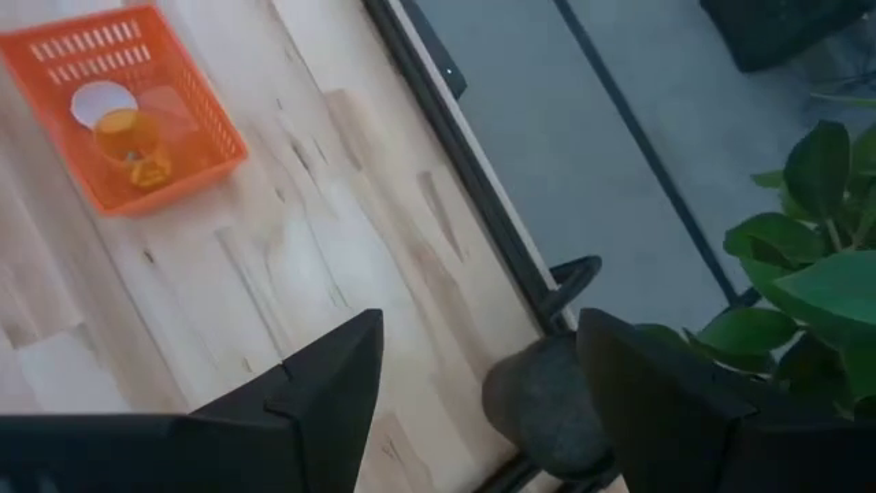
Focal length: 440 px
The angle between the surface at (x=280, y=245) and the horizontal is 0°.
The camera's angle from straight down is 26°.
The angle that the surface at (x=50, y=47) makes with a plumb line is 13°.
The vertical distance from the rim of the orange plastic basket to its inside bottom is 55 mm.
